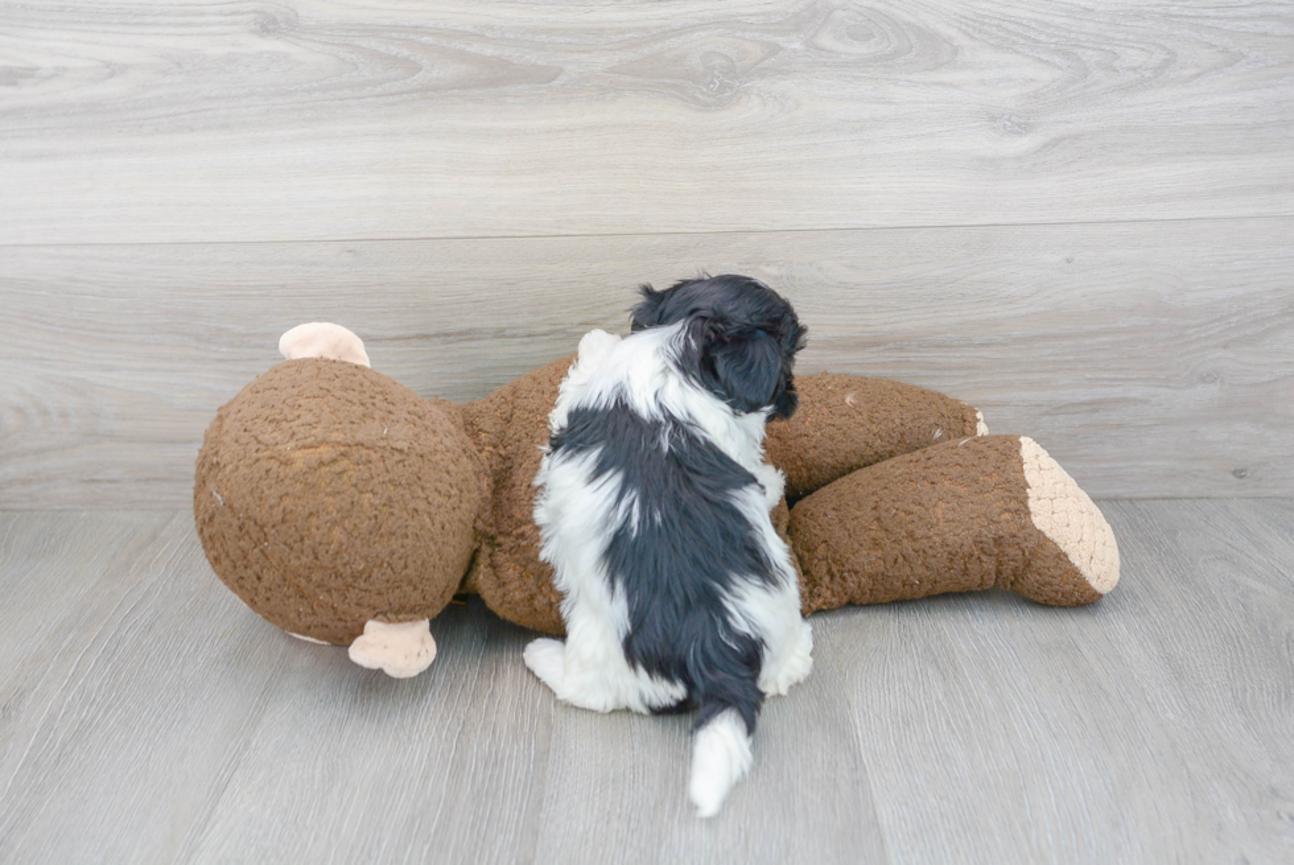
**Question:** Depth reading at the black and white puppy at (676, 522)? Use m.
**Answer:** 0.630

**Question:** Depth reading at the brown teddy bear at (458, 502)? Use m.
**Answer:** 0.668

**Question:** Depth reading at point (858, 89)? Use m.
**Answer:** 0.751

**Question:** Depth reading at point (817, 303)? Use m.
**Answer:** 0.804

**Question:** Depth reading at point (168, 79)? Use m.
**Answer:** 0.754

